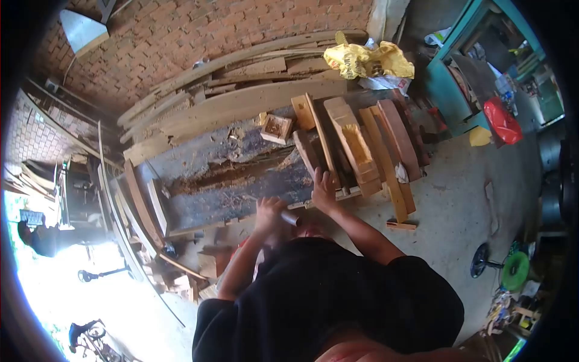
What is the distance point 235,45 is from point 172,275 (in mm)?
2076

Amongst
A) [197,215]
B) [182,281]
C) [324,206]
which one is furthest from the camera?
[182,281]

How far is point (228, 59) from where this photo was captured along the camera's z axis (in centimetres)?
113.5

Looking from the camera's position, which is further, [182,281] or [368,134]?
[182,281]

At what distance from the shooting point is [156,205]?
707 mm

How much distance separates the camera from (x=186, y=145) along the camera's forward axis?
0.758 meters

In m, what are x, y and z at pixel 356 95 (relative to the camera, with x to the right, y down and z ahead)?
(0.283, -0.364, 0.691)

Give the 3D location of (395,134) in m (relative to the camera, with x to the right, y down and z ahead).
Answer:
(0.434, -0.194, 0.653)

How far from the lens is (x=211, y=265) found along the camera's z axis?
1.199 m

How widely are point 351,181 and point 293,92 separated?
0.746 m

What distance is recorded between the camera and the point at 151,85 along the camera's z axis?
1.184 meters

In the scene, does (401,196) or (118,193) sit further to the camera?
(118,193)

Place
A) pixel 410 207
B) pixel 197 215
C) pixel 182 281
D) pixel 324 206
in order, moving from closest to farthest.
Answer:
pixel 324 206, pixel 410 207, pixel 197 215, pixel 182 281

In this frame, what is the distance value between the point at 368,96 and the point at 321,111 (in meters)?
0.244

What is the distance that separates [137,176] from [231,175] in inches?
22.32

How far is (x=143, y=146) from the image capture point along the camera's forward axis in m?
1.057

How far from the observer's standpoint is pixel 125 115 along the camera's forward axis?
1.043m

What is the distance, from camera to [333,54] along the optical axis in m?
1.062

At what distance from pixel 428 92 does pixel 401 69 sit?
42.4 cm

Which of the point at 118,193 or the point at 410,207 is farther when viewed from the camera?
the point at 118,193

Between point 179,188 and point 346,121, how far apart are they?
0.774 meters

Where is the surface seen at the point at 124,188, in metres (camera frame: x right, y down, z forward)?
(-0.946, 0.036, 0.746)

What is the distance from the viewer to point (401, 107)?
682mm
